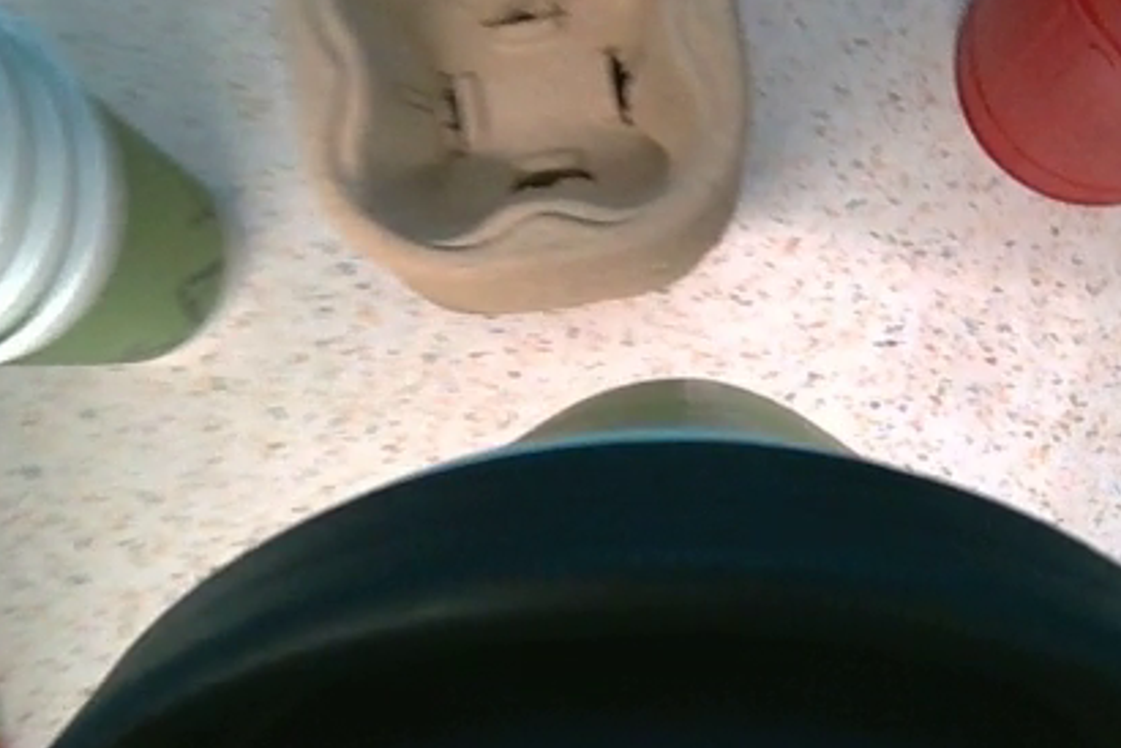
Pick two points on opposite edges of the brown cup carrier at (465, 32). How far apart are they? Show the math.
True span ≈ 10.3 cm
Opposite edges: (291, 46), (735, 13)
Apparent span = √((735 - 291)² + (46 - 13)²) = 445 px
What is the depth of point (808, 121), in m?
0.343
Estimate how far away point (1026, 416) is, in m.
0.339
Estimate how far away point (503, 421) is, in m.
0.344
